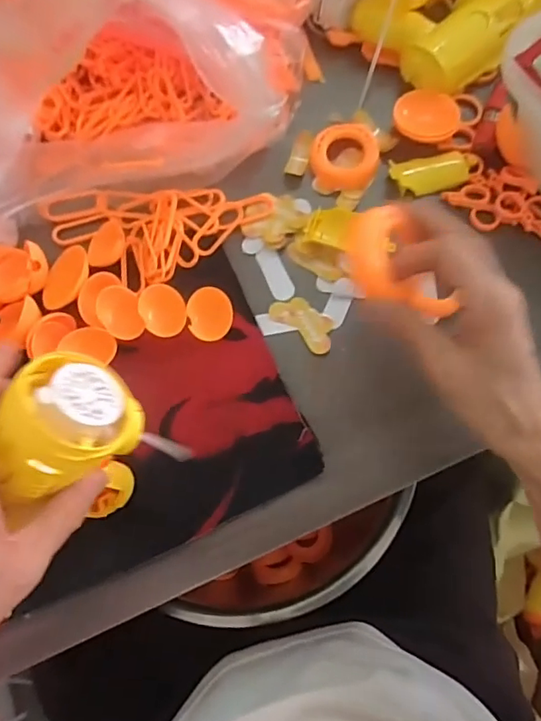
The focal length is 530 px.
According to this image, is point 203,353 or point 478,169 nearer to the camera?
point 203,353

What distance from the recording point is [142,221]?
44.2 centimetres

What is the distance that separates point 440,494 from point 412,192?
0.294 metres

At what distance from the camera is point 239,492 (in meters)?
0.380

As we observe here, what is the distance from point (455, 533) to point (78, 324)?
0.399m

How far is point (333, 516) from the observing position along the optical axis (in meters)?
0.377

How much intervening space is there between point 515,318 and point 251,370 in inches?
7.64

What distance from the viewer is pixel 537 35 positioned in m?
0.377

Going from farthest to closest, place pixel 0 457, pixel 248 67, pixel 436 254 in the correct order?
pixel 248 67
pixel 436 254
pixel 0 457

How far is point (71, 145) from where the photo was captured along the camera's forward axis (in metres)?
0.455

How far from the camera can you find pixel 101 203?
17.56 inches

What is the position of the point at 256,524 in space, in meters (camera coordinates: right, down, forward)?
(-0.010, 0.116, 0.371)

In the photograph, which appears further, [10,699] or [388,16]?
[10,699]

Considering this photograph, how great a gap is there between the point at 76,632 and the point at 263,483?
161 mm

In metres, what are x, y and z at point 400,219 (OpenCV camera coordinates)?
(0.076, -0.082, 0.306)

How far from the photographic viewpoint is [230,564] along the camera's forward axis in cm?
36.5

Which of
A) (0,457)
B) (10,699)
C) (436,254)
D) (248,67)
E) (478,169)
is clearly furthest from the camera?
(10,699)

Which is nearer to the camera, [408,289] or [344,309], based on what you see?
[408,289]

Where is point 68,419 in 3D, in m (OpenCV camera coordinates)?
(-0.093, 0.027, 0.243)

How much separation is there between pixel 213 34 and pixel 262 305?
7.36 inches

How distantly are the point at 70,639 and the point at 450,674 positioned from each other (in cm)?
28.5

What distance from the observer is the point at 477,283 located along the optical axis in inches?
10.70

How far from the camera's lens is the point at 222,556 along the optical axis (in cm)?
36.7
